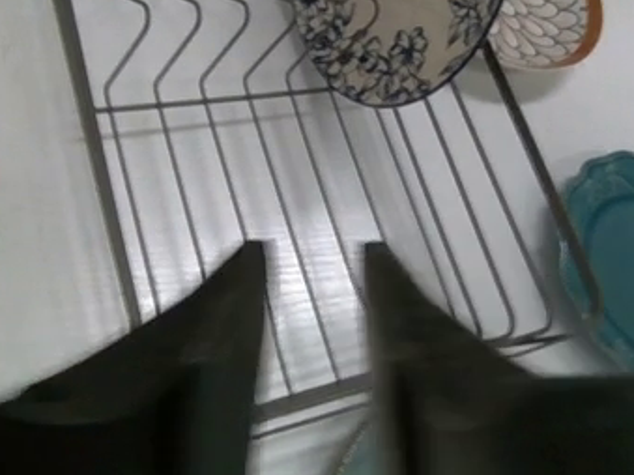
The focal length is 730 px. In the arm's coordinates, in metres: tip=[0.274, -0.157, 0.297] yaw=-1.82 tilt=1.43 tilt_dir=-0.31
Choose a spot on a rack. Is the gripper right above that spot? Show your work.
Rack: pixel (219, 143)
Spot straight below the gripper: (130, 460)
Gap right in the image ≈ 0.031 m
Gap up in the image ≈ 0.196 m
Image right, in the arm's axes = (cos(yaw), sin(yaw)) = (cos(-1.82), sin(-1.82)) = (-0.247, -0.969)
Image up, in the arm's axes = (-sin(yaw), cos(yaw)) = (0.969, -0.247)
Move = gap right × image right + gap up × image up = 0.031 × (-0.247, -0.969) + 0.196 × (0.969, -0.247) = (0.182, -0.078) m
Target = tip + move = (0.274, -0.157) + (0.182, -0.078) = (0.456, -0.235) m
Distance to move = √(0.182² + (-0.078)²) = 0.198 m
Lined up (within 0.02 m)? 0.198 ≥ 0.02, so no
